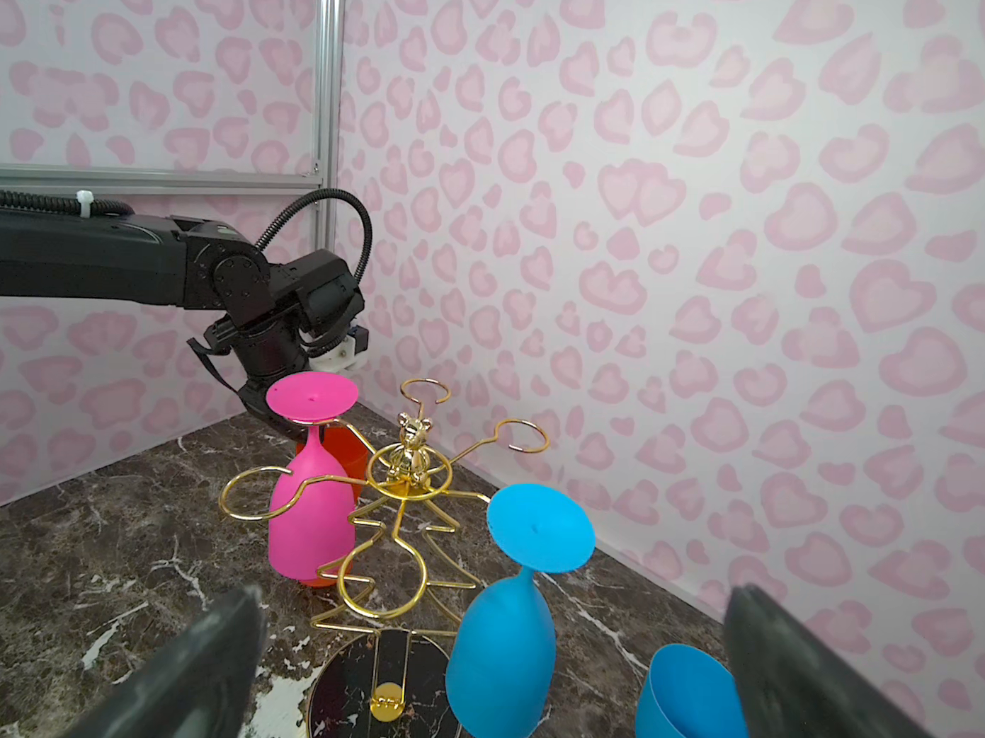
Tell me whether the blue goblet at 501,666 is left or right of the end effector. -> Right
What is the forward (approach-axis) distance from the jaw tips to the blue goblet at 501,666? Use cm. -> 14.5 cm
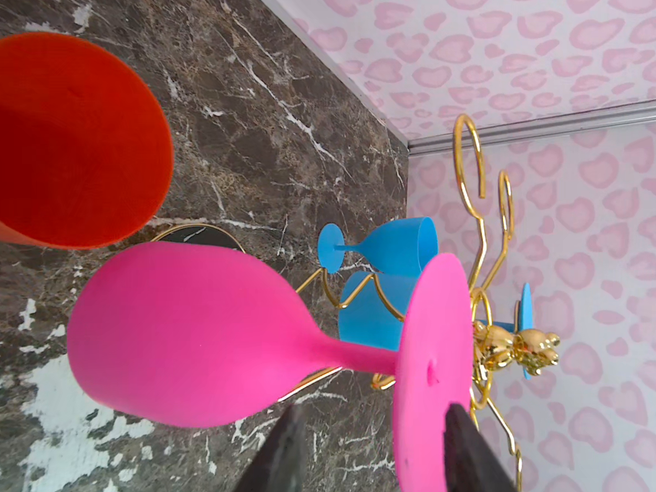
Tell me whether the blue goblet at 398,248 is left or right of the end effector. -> Right
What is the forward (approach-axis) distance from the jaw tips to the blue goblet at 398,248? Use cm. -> 37.1 cm
